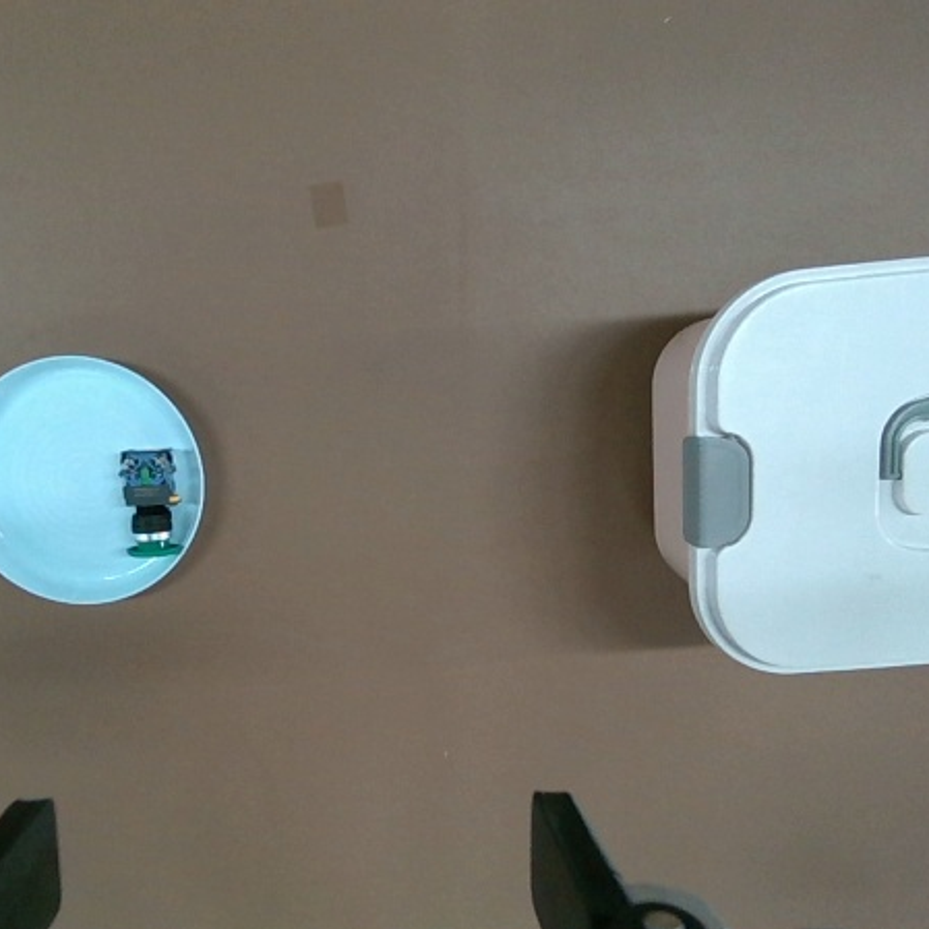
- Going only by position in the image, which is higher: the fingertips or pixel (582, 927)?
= the fingertips
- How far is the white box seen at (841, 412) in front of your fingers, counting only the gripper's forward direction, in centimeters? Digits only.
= 29.1
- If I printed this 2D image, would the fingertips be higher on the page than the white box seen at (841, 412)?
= no
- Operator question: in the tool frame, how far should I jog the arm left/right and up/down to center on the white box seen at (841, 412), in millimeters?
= 285 right / 89 up
